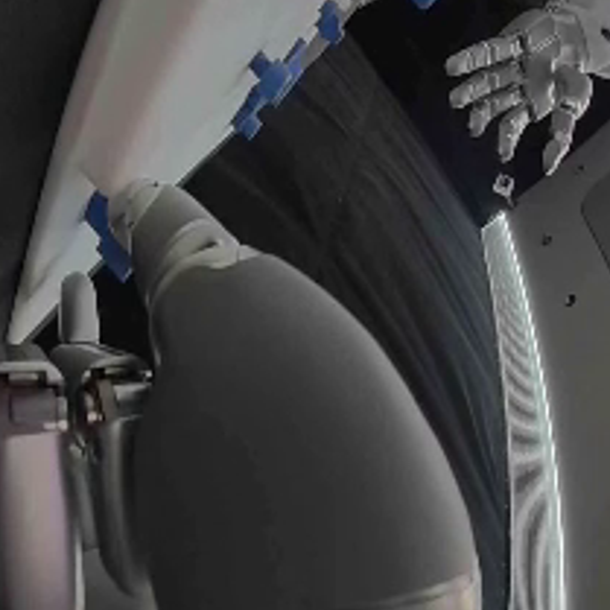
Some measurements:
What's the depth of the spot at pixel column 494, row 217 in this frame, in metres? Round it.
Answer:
3.4
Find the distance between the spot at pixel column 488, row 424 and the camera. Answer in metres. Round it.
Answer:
1.8
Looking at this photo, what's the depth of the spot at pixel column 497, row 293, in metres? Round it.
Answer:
2.7
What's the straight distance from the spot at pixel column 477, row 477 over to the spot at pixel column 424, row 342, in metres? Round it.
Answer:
0.5
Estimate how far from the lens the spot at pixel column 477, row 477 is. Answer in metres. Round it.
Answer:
1.5
